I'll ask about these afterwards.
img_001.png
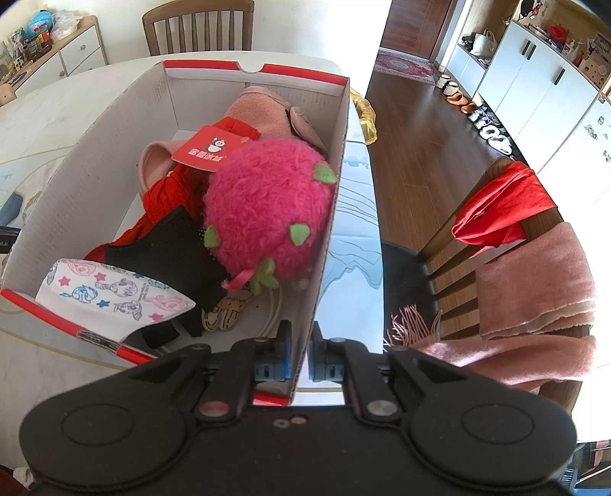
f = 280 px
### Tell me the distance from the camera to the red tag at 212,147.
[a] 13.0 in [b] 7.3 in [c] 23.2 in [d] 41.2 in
b

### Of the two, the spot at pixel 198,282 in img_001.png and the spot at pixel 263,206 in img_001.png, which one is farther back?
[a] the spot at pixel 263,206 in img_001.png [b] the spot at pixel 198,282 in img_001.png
b

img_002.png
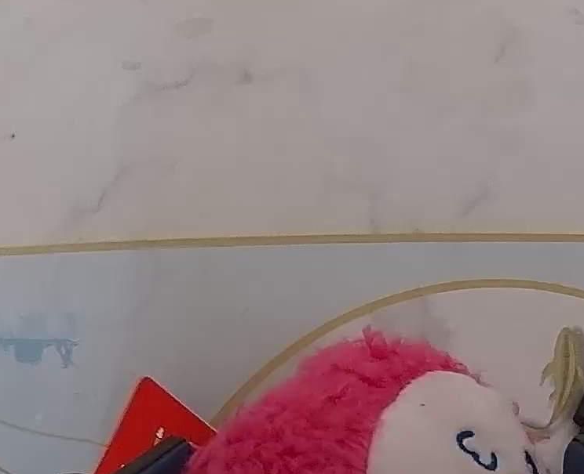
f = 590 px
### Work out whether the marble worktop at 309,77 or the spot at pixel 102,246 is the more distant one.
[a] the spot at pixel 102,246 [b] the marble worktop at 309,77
b

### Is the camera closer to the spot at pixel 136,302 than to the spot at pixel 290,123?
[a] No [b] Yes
b

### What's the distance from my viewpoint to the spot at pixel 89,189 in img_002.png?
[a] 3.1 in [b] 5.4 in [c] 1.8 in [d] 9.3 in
d

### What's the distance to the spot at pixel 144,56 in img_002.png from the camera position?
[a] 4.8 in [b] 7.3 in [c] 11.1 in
c

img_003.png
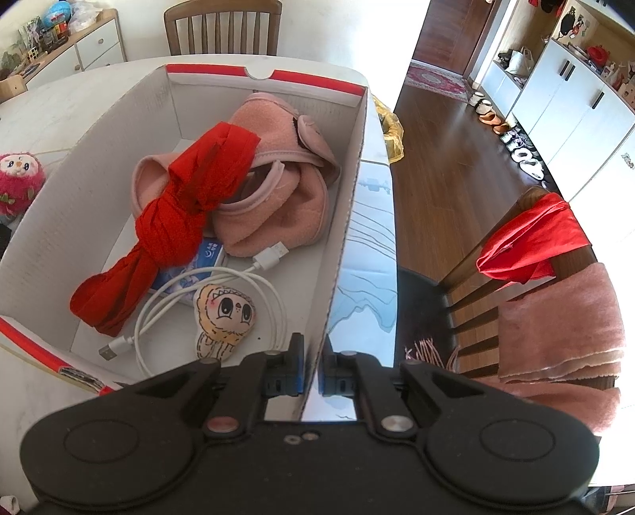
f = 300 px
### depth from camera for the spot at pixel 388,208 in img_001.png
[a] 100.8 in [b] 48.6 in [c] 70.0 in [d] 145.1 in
b

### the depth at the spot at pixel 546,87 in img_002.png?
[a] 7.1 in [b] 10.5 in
b

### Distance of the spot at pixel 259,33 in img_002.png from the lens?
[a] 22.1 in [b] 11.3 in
b

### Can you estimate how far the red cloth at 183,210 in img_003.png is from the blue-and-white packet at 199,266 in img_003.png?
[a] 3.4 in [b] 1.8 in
b

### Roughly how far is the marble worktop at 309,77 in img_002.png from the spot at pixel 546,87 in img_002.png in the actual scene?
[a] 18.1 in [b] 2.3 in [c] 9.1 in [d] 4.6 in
d

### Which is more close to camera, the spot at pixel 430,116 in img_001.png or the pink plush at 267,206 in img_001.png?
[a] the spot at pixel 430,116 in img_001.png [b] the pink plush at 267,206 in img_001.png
b

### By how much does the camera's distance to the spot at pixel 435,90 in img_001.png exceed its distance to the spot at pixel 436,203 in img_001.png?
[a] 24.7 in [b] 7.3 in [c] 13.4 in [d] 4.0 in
a

